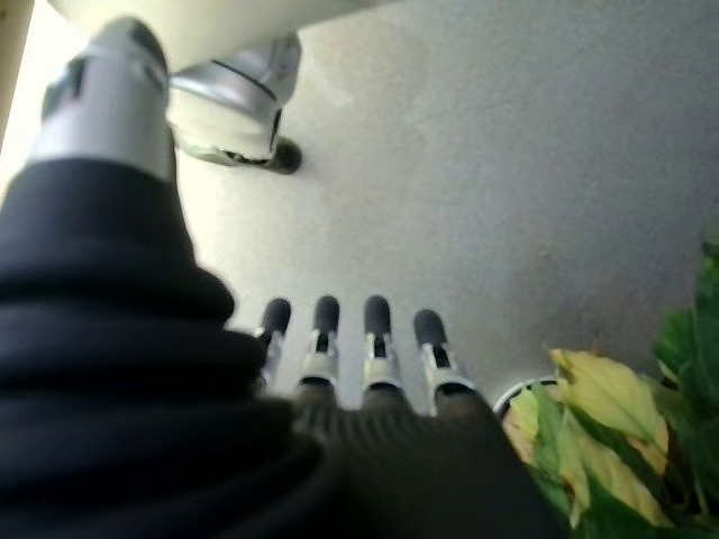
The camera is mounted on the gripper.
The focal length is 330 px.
Between the spot at (620, 322) and the spot at (447, 23), what's closest to the camera?
Answer:
spot at (447, 23)
Between the spot at (397, 92) and the spot at (499, 325), what's closest to the camera?
Answer:
spot at (397, 92)
How far from the camera would you say the spot at (544, 162) is? Use cm. A rough figure will do. Leave out the unit.
Answer:
53
does the spot at (525, 24) sit further than 70 centimetres away from the lens
Yes or no?
Answer:
No
How far does the camera sit from the spot at (589, 145)? Use cm. A rough figure will do. Leave out the unit.
Answer:
52
Tell me how far it is between the spot at (447, 23) and the spot at (397, 92). Use cm. A rough figure will do. Leave out the unit.
Answer:
11
